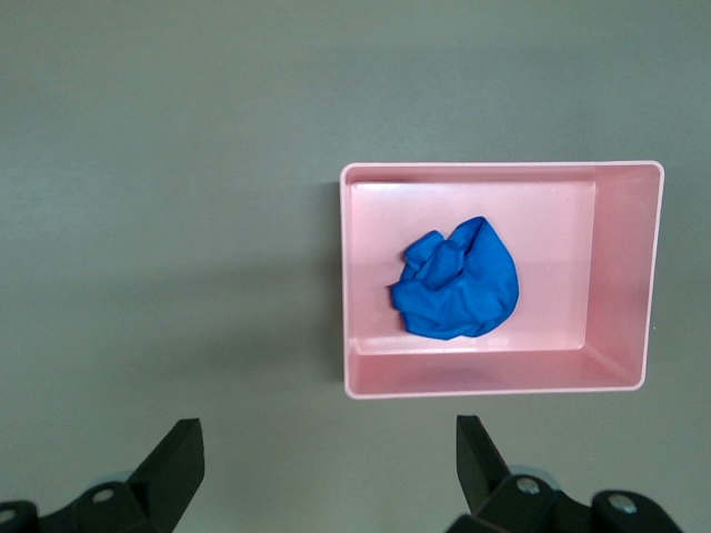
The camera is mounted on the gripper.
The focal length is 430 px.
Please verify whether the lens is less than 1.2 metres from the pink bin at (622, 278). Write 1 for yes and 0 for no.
1
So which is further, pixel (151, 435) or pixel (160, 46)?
pixel (151, 435)
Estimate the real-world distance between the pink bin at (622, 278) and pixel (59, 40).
0.689 metres
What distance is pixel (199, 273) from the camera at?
0.526 metres
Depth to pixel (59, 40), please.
0.478 metres
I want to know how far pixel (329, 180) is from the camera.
0.512 metres
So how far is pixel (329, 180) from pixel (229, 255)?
0.152 metres
